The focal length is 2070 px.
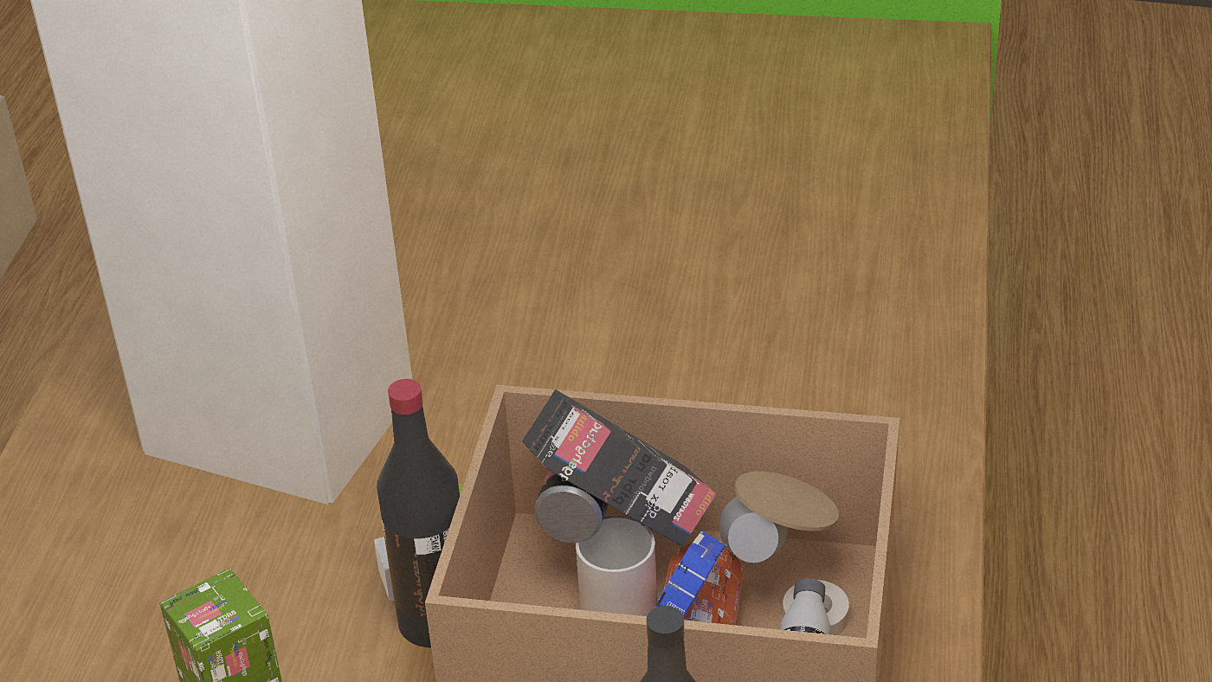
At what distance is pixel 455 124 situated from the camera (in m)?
2.75

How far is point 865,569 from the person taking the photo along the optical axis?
208.0 centimetres

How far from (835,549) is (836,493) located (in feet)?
0.23

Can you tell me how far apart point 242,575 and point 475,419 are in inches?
12.73

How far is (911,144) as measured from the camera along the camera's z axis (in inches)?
104.90

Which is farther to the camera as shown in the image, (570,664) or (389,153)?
(389,153)

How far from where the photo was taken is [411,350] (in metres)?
2.38

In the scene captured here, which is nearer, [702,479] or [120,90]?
[120,90]

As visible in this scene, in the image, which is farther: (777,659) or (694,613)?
(694,613)

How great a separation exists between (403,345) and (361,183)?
246 millimetres

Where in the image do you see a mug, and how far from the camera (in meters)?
(618, 553), 2.045 meters

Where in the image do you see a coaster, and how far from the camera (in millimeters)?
(786, 501), 1973 millimeters

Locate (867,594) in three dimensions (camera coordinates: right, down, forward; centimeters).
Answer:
(25.9, 25.1, 205.5)

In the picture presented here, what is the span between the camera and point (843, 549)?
2104mm

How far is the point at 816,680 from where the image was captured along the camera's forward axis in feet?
5.96

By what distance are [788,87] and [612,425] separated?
0.92 meters

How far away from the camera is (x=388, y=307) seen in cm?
221.5

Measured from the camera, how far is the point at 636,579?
1.97 metres

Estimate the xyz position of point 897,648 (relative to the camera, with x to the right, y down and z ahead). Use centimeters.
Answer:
(28.1, 29.7, 200.2)
